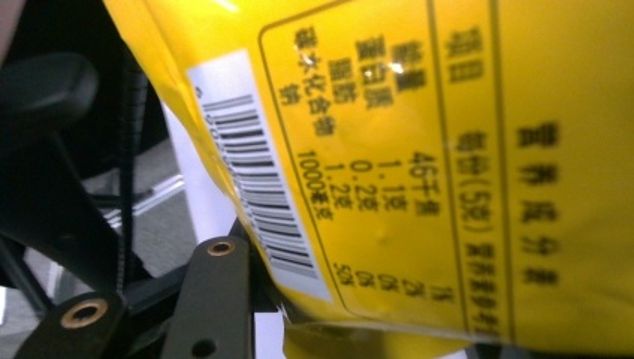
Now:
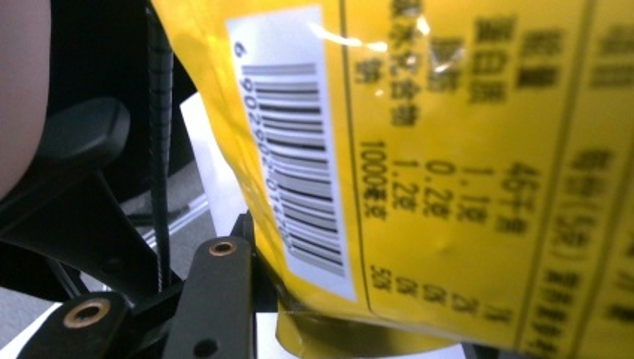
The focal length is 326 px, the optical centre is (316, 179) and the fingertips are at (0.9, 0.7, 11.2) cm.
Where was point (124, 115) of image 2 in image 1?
[91, 75]
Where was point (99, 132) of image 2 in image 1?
[60, 87]
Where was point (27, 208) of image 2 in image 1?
out of view
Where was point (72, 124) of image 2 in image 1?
[31, 76]
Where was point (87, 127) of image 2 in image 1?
[47, 81]
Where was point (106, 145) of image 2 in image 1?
[68, 103]
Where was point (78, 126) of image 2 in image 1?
[37, 79]
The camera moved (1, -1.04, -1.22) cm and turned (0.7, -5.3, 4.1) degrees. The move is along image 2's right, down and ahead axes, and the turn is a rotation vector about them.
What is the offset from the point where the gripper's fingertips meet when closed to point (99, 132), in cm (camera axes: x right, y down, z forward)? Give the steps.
In image 1: (60, 87)
Lens distortion: small
Corrected for the turn = (60, 87) rotated by (-0.7, 5.3, -4.1) degrees = (101, 113)
Disparity in y = 113 - 132 = -19 px
Pixels from centre = 113 - 179 = -66 px
Depth = (focal length · move down - pixels from centre · move ahead) / disparity = (326 · (-1.04) - (-66) · (-1.22)) / (-19) = (-339.04 - 80.52) / (-19) = -419.56 / (-19) = 22.1 cm
Right of the camera ≈ -14.9 cm
Down from the camera ≈ -3.2 cm
Offset = (right, down, depth) - fingertips = (-14.9, -3.2, 22.1) - (0.9, 0.7, 11.2) = (-15.8, -3.9, 10.9) cm
If I closed now, would that point be between the fingertips? no
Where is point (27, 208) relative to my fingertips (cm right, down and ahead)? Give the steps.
In image 1: out of view, so can't triangulate
Depth by eye ≈ 21.8 cm
Right of the camera ≈ -19.5 cm
Down from the camera ≈ 2.0 cm
Offset = (right, down, depth) - fingertips = (-19.5, 2.0, 21.8) - (0.9, 0.7, 11.2) = (-20.4, 1.3, 10.6) cm
If I closed now, would that point be between the fingertips? no
